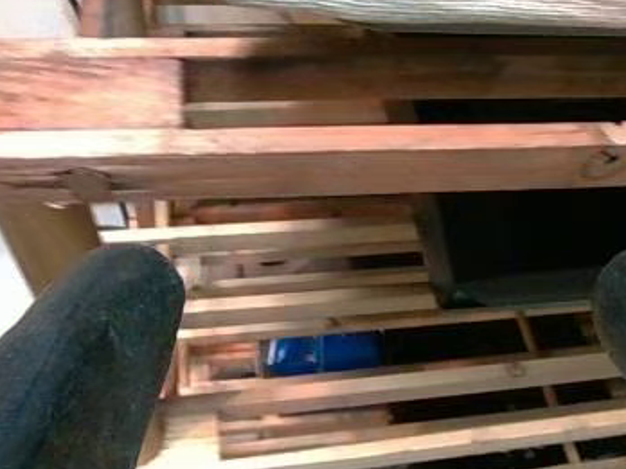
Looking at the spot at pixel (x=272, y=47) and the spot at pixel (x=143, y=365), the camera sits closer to the spot at pixel (x=143, y=365).
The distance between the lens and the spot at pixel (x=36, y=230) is 0.184 m.
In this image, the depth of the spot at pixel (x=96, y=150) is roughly 0.154 m.
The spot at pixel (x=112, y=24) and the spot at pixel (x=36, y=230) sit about 0.064 m from each other.
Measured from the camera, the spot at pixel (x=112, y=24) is 0.204 m away.
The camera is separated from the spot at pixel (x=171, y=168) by 0.158 m.
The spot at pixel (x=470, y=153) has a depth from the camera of 0.165 m.
